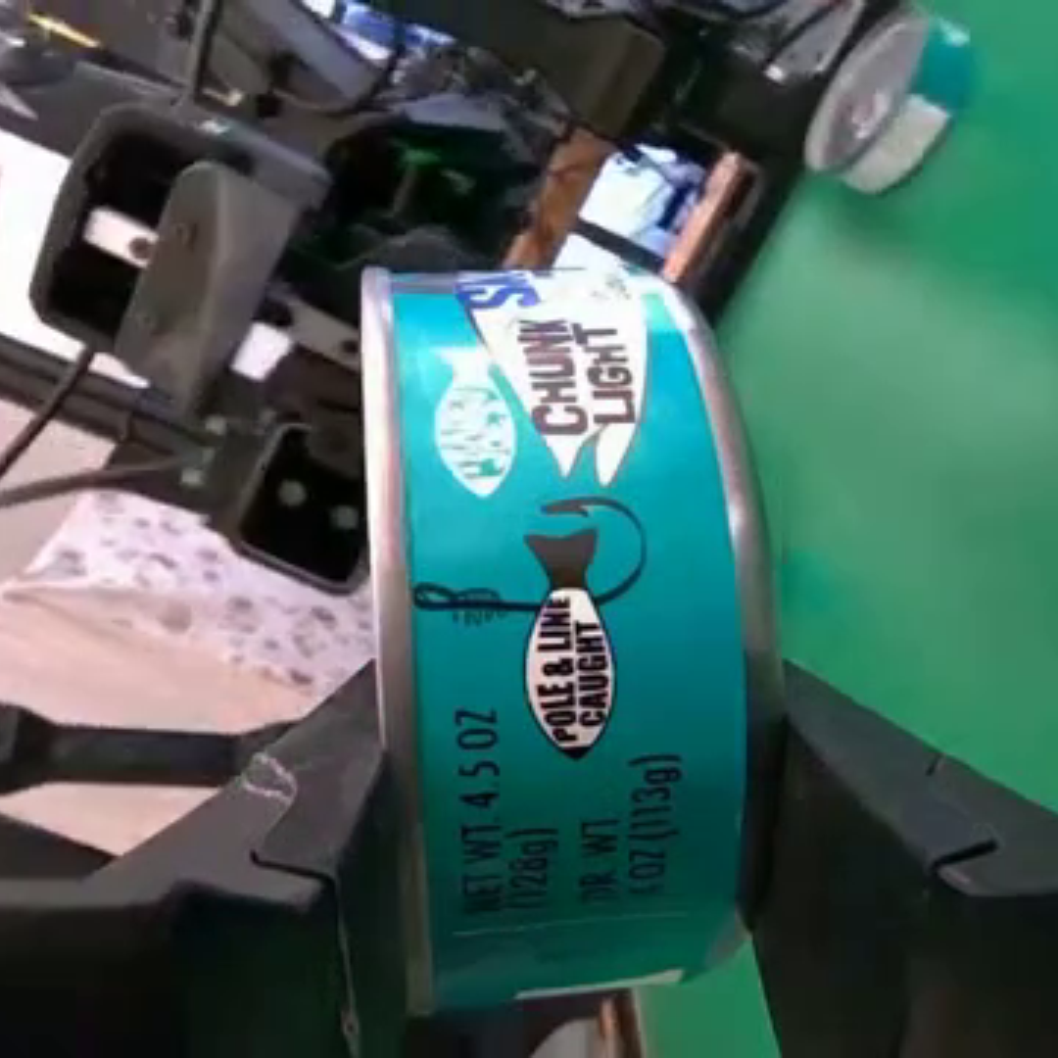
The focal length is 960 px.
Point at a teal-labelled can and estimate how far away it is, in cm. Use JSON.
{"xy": [568, 553], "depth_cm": 8.1}
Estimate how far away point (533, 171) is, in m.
0.381
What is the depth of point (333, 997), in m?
0.060
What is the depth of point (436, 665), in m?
0.079
